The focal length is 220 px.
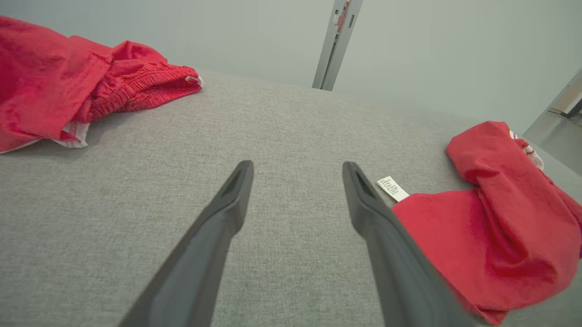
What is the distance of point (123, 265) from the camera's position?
0.491 feet

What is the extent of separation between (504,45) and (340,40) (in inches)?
23.11

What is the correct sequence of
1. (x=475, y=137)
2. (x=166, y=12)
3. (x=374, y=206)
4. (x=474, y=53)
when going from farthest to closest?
1. (x=474, y=53)
2. (x=166, y=12)
3. (x=475, y=137)
4. (x=374, y=206)

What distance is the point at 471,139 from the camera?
0.310 metres

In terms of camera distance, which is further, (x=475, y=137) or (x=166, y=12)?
(x=166, y=12)

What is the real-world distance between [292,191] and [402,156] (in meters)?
0.180

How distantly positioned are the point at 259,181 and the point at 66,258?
0.504ft

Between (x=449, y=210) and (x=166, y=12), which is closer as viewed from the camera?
(x=449, y=210)

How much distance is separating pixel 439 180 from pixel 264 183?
0.228 metres

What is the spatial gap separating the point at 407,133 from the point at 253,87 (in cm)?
27.8

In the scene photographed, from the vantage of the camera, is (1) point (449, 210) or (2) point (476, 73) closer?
(1) point (449, 210)

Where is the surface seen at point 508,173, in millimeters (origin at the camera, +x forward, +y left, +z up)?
(247, -254, -19)

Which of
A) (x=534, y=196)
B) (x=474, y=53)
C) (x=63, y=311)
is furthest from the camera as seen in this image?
(x=474, y=53)

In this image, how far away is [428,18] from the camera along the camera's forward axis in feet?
2.197

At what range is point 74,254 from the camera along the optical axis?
14.7 cm

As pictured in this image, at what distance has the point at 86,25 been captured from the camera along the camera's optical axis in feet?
2.012

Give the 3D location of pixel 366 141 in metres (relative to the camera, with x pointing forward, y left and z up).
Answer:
(0.320, -0.110, 0.022)

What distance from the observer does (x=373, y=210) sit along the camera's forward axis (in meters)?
0.080

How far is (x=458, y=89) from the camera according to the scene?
82.9 centimetres

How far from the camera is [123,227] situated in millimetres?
167

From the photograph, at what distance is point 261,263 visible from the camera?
170 millimetres

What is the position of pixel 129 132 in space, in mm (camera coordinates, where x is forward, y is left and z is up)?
(240, 176, 26)

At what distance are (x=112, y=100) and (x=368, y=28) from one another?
2.329 feet
